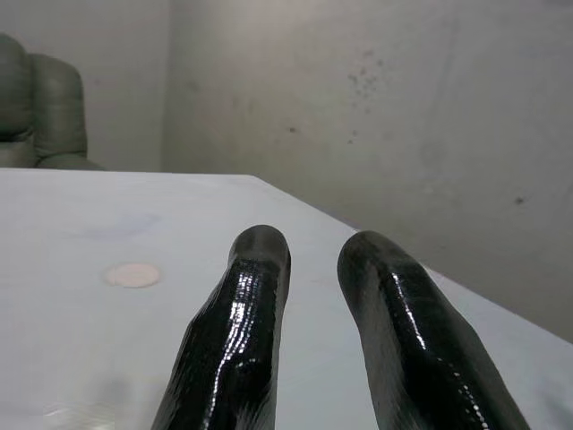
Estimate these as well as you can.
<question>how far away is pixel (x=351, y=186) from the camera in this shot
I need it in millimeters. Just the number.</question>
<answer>847</answer>
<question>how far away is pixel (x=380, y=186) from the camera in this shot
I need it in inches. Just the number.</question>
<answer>31.7</answer>
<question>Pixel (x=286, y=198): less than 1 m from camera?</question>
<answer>yep</answer>
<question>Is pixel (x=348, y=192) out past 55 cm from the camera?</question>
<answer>yep</answer>
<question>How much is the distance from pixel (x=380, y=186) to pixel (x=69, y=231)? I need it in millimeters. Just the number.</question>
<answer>601</answer>
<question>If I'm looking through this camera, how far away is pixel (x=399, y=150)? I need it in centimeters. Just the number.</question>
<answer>77.9</answer>
